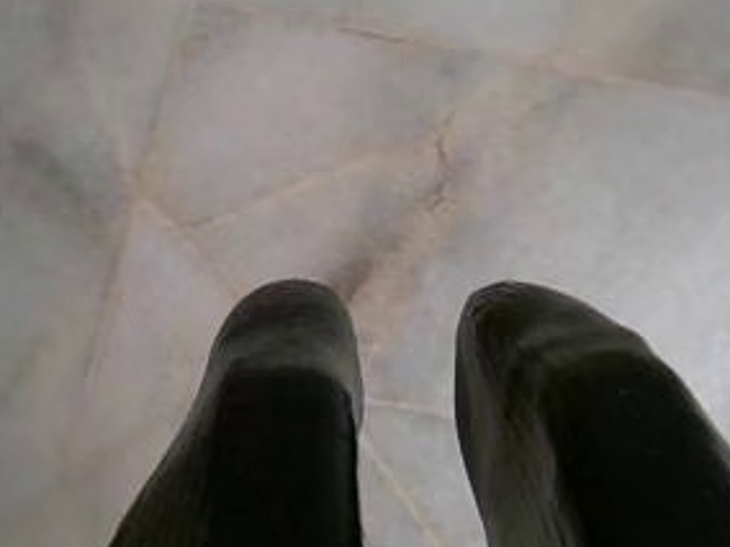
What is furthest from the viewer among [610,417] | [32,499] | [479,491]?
[32,499]

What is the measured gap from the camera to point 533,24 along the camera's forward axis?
2.340 feet

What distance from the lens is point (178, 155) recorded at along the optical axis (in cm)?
70.1

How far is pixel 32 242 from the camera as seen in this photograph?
692mm

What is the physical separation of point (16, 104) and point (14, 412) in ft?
0.716

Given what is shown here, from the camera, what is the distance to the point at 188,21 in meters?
0.720

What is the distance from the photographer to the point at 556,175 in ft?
2.273

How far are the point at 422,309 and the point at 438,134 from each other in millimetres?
119

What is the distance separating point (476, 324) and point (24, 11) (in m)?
0.711

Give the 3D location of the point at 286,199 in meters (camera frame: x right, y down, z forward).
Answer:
(-0.053, -0.050, 0.693)

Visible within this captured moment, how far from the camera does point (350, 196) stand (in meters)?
0.692

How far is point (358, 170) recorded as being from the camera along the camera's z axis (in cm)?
69.6

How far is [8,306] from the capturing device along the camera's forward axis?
2.243 feet

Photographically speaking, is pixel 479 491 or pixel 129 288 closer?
pixel 479 491

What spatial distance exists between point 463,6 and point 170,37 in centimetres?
20.5

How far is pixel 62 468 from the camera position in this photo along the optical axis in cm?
66.2

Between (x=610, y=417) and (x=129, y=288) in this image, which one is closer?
(x=610, y=417)

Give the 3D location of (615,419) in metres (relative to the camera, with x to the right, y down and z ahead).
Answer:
(0.016, 0.010, 0.070)

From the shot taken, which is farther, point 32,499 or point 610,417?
point 32,499

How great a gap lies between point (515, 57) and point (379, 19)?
0.096 metres

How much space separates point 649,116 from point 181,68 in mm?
317

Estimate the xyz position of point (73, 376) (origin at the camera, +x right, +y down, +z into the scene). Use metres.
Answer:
(-0.194, 0.068, 0.673)

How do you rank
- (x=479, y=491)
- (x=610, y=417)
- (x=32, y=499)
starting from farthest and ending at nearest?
(x=32, y=499) → (x=479, y=491) → (x=610, y=417)
